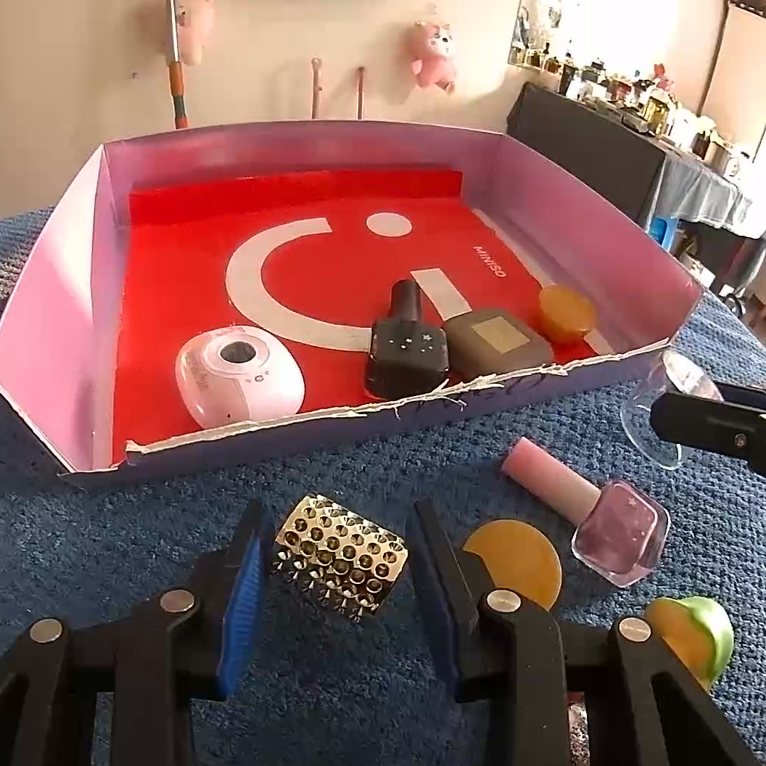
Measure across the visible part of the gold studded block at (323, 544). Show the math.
True span ~ 3.2 cm
Edge pixels: (284, 521), (392, 587)
Apparent span = sqrt((392 - 284)**2 + (587 - 521)**2) = 127 px
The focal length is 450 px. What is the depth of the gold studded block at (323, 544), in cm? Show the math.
Depth = focal length * true span / apparent span = 450 * 3.2 / 127 = 11.3 cm
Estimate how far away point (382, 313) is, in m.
0.237
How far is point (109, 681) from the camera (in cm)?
6.1
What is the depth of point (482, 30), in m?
1.056
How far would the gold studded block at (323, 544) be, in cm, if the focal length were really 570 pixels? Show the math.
Depth = focal length * true span / apparent span = 570 * 3.2 / 127 = 14.4 cm
